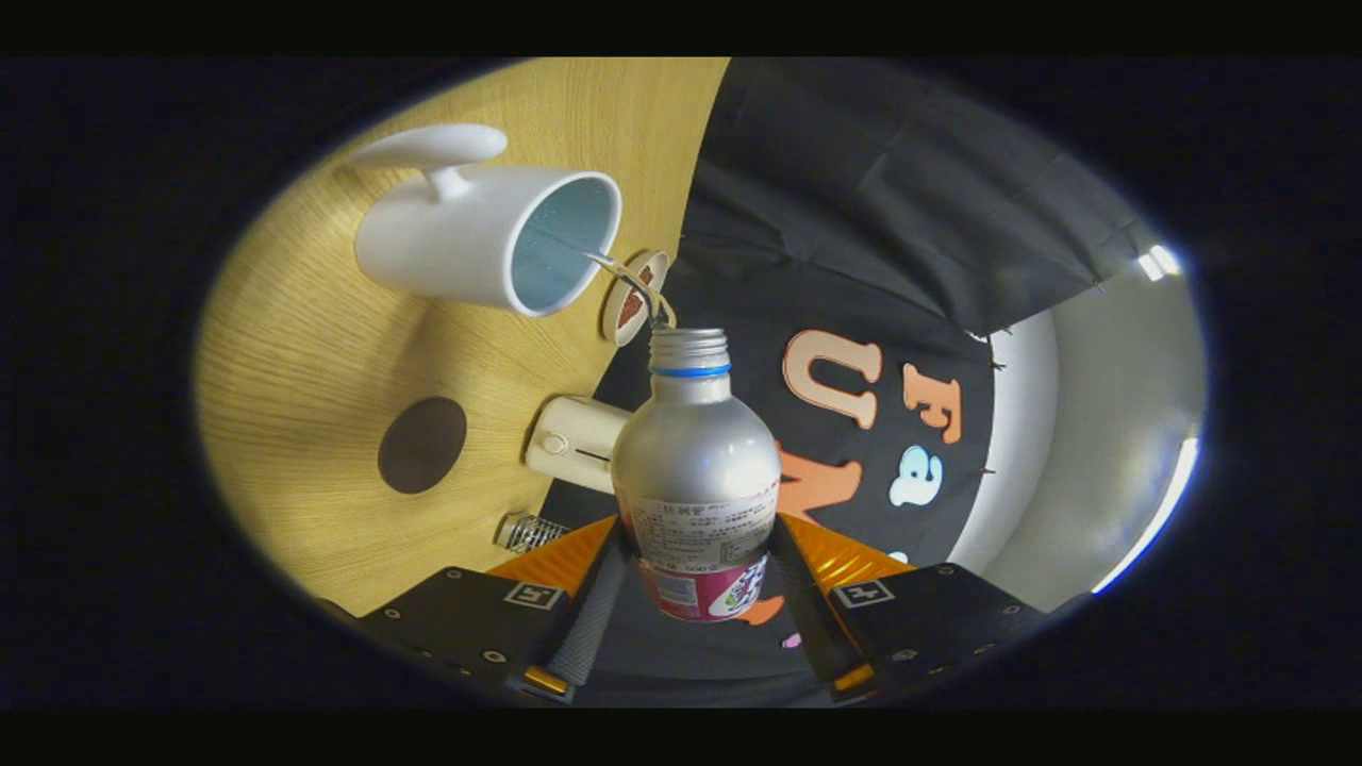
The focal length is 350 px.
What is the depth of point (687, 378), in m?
0.110
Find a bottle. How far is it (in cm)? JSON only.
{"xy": [693, 459], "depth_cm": 10.4}
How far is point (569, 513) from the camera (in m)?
0.692
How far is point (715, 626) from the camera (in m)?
0.676
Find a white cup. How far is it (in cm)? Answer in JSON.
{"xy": [451, 240], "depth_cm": 9.3}
